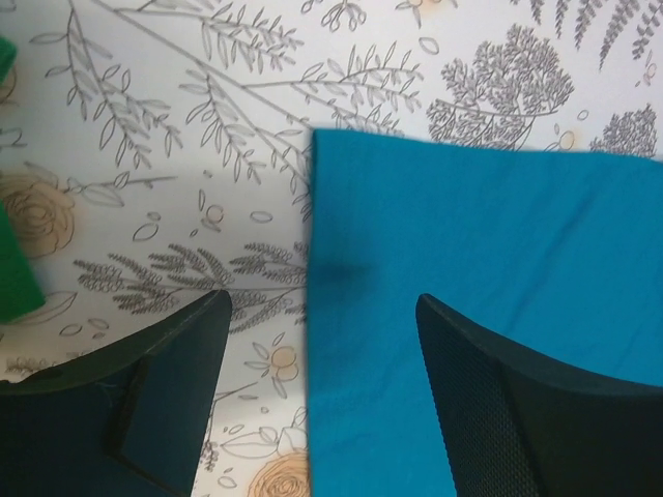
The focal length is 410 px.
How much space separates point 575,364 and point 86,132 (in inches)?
10.79

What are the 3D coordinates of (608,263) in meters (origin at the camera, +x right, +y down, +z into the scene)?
(0.157, 0.006, 0.222)

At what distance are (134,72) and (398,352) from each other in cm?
15.2

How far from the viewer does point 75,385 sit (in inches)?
2.45

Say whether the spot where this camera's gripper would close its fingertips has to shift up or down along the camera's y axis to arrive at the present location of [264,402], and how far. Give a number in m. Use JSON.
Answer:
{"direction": "down", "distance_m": 0.046}

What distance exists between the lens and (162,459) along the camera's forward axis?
9.1 cm

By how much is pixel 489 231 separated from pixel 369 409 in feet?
0.331

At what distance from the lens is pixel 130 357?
0.275 feet

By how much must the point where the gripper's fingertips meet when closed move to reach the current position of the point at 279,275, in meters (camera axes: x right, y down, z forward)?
(-0.016, -0.009, 0.008)

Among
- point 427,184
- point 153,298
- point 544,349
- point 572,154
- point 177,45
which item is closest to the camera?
point 177,45

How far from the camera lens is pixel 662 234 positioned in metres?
0.232

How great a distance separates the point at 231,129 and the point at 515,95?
4.74 inches

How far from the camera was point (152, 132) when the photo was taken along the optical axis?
12.7 centimetres

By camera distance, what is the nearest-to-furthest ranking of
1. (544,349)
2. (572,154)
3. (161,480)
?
(161,480) → (572,154) → (544,349)

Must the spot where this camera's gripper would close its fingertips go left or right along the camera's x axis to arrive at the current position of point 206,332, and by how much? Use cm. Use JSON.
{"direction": "left", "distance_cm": 3.4}

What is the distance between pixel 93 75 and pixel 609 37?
0.209 m

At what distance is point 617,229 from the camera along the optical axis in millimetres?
217

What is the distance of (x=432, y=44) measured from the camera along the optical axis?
0.150m

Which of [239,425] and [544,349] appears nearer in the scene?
[239,425]

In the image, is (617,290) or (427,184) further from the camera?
(617,290)

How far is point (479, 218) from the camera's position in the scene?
18.0 centimetres

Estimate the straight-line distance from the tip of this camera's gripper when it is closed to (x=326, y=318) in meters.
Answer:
0.023

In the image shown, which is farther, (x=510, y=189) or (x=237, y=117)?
(x=510, y=189)

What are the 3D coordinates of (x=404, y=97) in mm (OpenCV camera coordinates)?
(31, -58, 153)

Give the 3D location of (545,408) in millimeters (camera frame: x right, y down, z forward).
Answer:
(34, 24, 62)

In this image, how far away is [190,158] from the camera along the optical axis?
0.133 meters
